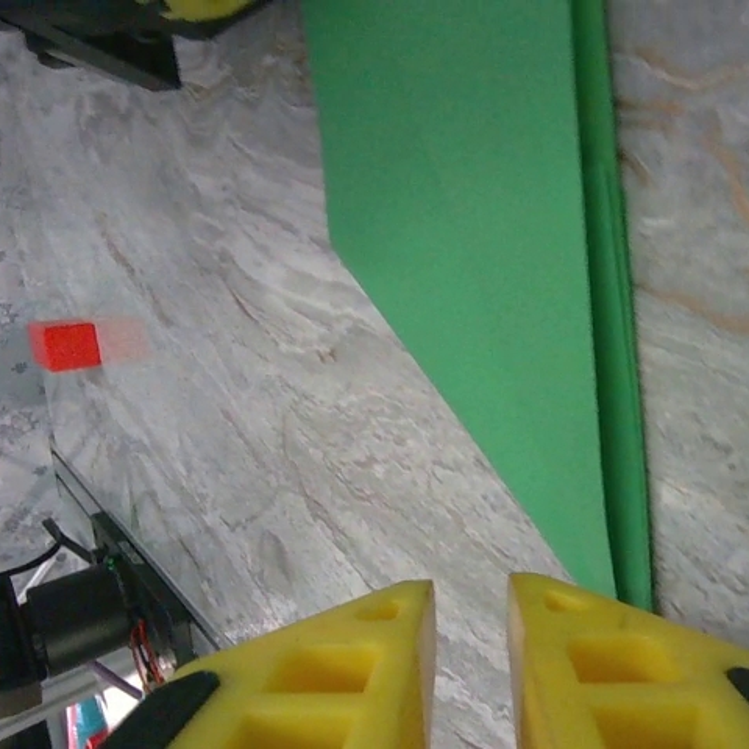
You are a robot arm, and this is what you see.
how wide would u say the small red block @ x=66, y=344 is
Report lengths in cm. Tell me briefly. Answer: 3.3 centimeters
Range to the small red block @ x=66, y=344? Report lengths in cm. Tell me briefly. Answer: Somewhere near 40.1 centimeters.
